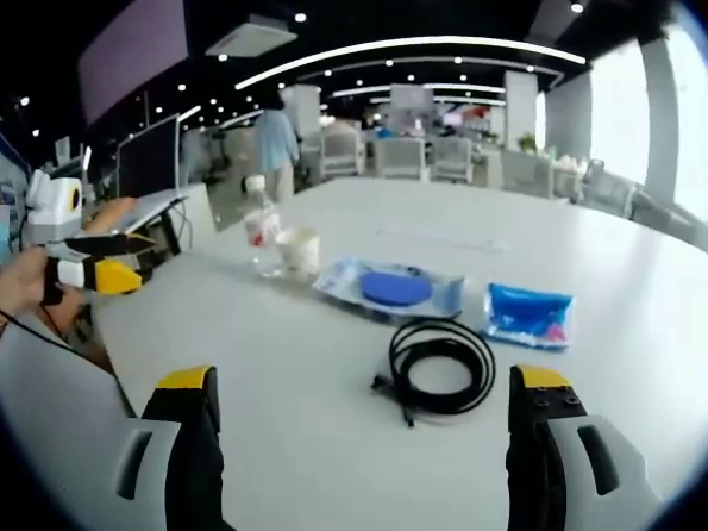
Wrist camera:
(1) the depth at the bottle at <259, 225>?
Solution: 0.386 metres
(2) Depth of the spot at <349, 80> minus depth of the spot at <246, 400>?
Solution: 4.388 metres
(3) What's the straight distance from the bottle at <259, 225> over to the spot at <210, 173>?
Solution: 5.104 metres
(4) Can you see whether the spot at <196, 372> or the spot at <275, 347> is farther from the camera?
Solution: The spot at <275, 347>
